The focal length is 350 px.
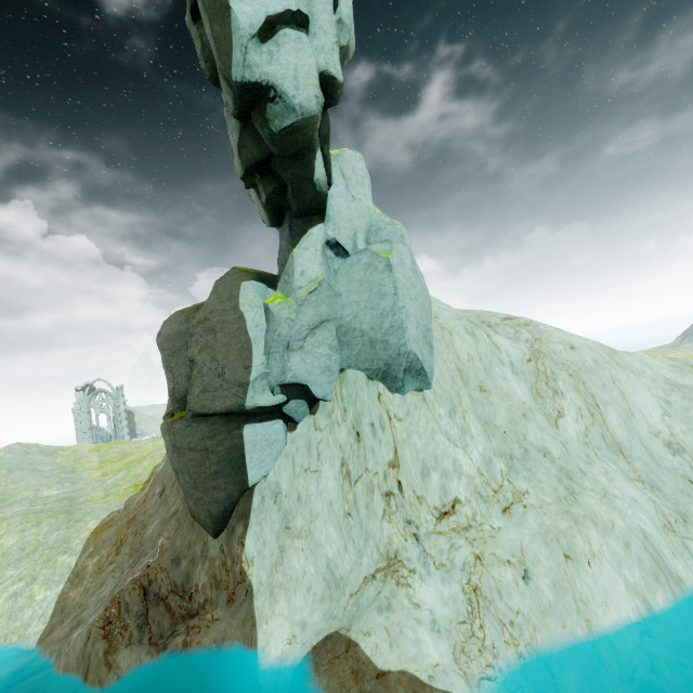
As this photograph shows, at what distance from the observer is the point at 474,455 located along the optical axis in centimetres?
1344

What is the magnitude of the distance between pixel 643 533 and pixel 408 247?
13345 mm

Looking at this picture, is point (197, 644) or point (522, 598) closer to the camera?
point (522, 598)

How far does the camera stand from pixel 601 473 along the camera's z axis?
1292cm

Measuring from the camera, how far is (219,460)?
14.8 metres

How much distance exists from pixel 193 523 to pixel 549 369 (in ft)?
55.8

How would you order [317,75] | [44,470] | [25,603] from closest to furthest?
[317,75] < [25,603] < [44,470]

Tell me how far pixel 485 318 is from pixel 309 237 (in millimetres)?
9913

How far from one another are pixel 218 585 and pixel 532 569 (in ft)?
38.4

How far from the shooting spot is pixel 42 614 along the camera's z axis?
1596 cm

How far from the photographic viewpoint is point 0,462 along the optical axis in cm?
3014

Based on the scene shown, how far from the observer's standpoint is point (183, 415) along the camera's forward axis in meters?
14.8

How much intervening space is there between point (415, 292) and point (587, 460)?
9245 millimetres

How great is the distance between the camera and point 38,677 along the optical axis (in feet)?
43.9

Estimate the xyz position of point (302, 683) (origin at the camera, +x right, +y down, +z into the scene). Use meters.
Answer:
(-1.32, 10.12, 10.40)

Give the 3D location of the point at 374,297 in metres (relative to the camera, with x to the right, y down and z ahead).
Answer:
(1.12, -2.00, 14.09)

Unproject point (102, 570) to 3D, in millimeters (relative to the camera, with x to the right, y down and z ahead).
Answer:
(-11936, 10930, 16938)

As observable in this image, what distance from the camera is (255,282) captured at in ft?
51.2

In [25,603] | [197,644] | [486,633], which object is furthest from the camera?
[25,603]

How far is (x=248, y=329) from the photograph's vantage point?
14.9 metres

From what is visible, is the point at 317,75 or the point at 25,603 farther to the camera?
the point at 25,603

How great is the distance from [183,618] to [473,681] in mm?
10748

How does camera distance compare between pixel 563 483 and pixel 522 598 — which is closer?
pixel 522 598
